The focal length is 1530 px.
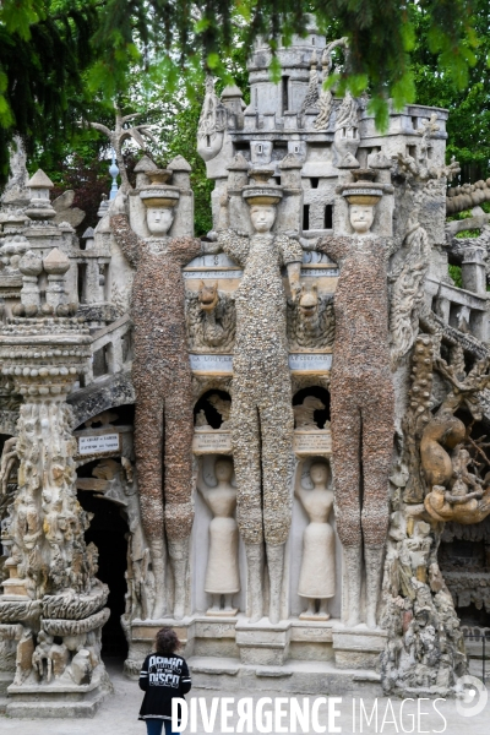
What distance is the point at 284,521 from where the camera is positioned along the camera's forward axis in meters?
17.3

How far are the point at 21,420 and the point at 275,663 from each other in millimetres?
4022

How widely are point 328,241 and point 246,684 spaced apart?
5.05 m

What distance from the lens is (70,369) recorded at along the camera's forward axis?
15938 mm

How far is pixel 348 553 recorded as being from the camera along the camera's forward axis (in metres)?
17.2

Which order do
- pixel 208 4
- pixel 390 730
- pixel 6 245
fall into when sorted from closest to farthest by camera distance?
pixel 208 4 → pixel 390 730 → pixel 6 245

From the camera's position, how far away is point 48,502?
15984 millimetres

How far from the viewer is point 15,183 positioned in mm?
22297

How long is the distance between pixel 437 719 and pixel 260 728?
6.18ft

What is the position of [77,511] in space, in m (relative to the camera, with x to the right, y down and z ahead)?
(-1.76, 1.52, 16.17)

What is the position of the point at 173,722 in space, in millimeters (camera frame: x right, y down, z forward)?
(-609, 3015, 13039)

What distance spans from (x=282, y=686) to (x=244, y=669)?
0.47 m

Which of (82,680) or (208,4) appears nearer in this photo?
(208,4)

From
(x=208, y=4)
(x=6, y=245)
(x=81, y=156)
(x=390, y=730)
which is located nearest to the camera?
(x=208, y=4)

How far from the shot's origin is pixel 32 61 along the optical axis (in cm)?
1262

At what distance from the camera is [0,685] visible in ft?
53.2

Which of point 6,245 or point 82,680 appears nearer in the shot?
point 82,680

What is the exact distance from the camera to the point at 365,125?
24.4 m

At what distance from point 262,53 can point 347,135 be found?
2032 mm

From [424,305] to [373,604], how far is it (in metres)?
3.42

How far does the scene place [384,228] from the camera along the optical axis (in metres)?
17.2

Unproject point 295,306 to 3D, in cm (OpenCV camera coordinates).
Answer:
(57, -68, 1712)
